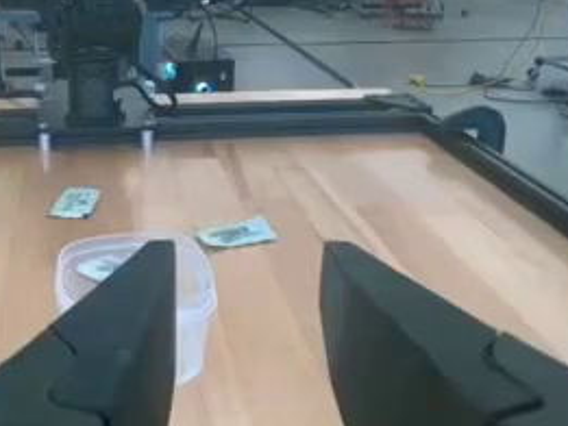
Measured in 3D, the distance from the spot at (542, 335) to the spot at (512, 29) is 452.3 cm.
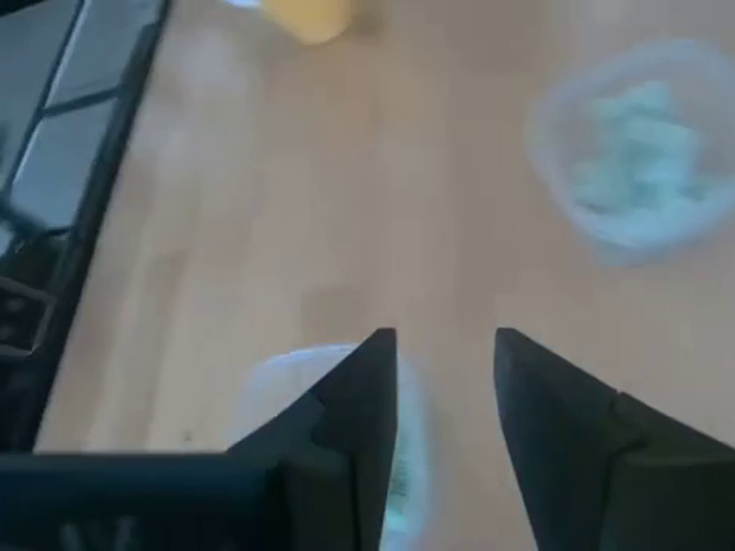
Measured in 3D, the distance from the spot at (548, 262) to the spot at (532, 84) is 12.0 cm.
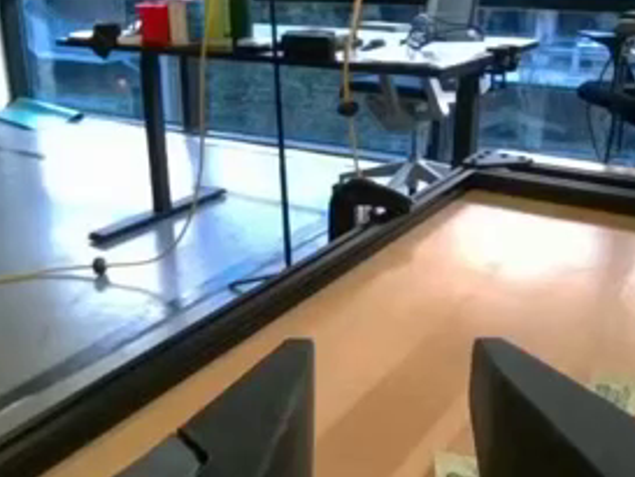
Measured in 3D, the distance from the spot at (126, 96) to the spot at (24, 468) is 322.4 cm.
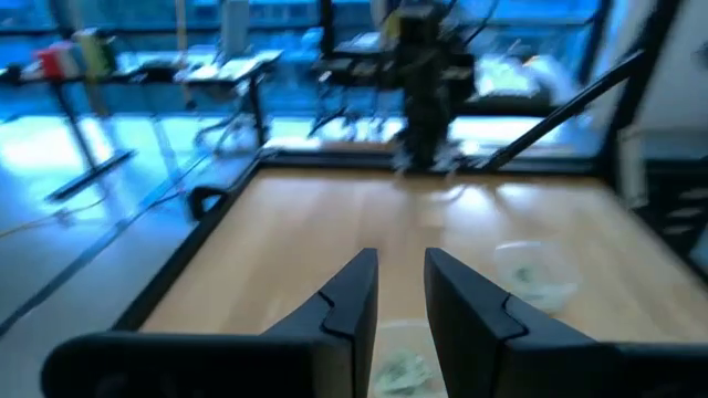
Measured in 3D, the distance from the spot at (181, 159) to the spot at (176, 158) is 5.7 cm.
